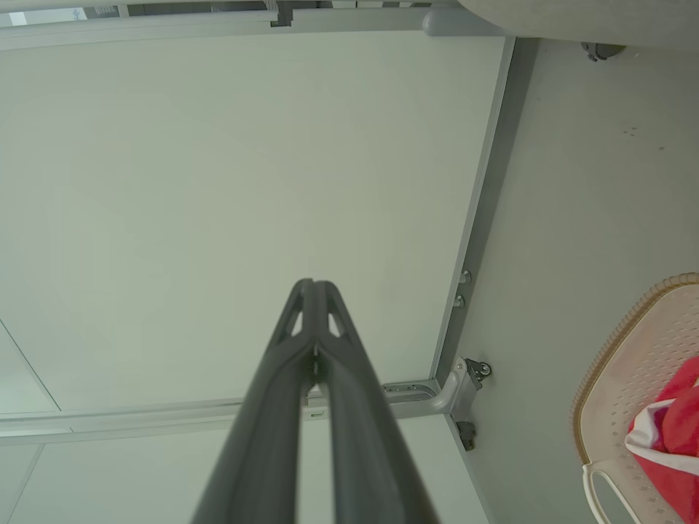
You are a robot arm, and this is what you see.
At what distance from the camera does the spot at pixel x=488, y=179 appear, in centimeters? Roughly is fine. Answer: ~88 cm.
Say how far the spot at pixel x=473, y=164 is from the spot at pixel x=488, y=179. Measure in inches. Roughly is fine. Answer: ~4 in.
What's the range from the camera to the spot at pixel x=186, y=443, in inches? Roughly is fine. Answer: ~37 in.
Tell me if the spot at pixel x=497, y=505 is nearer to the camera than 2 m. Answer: Yes.
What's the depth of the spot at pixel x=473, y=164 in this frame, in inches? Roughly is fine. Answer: ~32 in.
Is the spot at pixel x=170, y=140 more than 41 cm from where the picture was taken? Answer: Yes.
